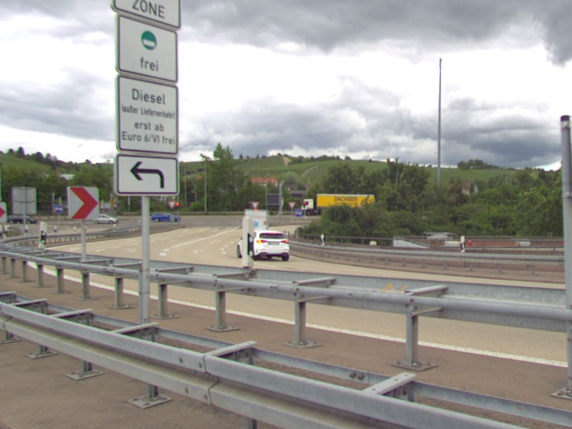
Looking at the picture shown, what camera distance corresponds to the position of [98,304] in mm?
8942

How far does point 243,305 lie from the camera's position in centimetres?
923

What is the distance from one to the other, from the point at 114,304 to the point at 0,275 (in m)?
6.94

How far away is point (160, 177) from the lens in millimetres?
6388

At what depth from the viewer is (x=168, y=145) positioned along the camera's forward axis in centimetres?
647

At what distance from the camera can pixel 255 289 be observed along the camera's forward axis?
6679mm

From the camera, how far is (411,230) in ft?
252

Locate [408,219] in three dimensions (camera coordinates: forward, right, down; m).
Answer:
(77.46, 16.69, 0.63)

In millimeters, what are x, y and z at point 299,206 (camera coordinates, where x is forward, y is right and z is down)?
(47898, 1149, -587)

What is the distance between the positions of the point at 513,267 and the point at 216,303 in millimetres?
13321

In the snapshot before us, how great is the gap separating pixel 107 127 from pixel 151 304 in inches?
133

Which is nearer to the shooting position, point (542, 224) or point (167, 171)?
point (167, 171)

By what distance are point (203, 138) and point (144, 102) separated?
69 cm

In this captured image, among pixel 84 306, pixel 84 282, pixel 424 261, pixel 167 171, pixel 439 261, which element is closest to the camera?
pixel 167 171

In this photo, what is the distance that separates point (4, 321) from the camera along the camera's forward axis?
9.39 m

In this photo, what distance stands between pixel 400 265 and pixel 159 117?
19.2 m

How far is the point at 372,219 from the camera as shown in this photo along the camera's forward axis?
228 feet

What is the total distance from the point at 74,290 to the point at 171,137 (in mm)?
5536

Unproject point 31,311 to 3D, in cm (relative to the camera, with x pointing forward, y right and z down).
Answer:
(901, -364, 137)

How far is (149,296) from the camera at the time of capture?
1078 cm

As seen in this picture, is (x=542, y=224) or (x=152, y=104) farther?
(x=542, y=224)

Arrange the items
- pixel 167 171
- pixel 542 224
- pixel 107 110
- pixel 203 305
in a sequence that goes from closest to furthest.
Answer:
pixel 107 110
pixel 167 171
pixel 203 305
pixel 542 224
